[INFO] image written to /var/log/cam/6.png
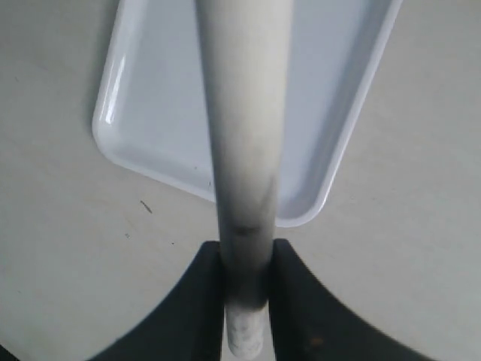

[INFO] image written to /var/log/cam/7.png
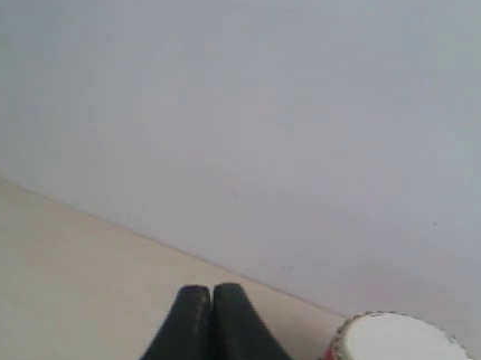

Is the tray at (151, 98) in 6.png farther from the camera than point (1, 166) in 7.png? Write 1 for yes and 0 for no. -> 0
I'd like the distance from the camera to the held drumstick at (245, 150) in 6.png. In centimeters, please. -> 7.4
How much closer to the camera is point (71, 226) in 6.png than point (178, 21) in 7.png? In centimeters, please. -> 29.8
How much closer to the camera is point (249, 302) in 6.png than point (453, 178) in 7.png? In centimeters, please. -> 45.1
